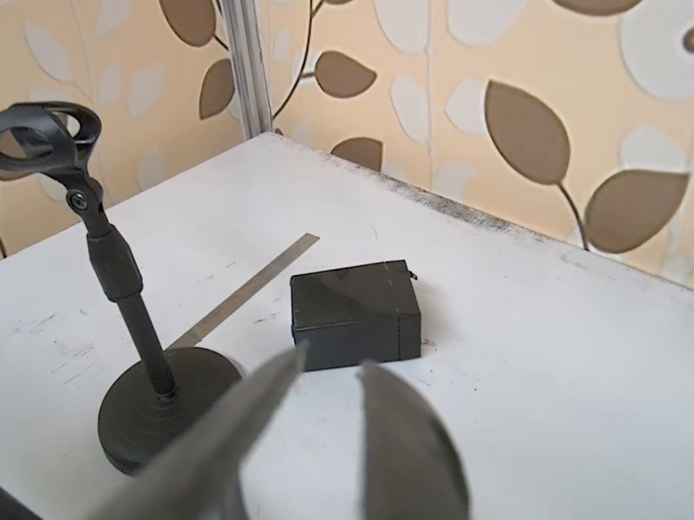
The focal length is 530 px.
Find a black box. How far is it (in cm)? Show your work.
Position in the image: (356, 314)
Endpoints: (292, 323), (418, 307)
Size in the image = √((418 − 292)² + (323 − 307)²) = 127 px
Real size ≈ 9.8 cm
Distance = focal length × real size ÷ size in the image = 530 × 9.8 ÷ 127 = 40.9 cm
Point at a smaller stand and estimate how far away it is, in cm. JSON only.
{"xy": [167, 389], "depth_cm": 40.5}
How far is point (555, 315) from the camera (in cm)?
44.9
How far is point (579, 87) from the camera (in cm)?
46.3
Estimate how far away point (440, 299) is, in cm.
48.1
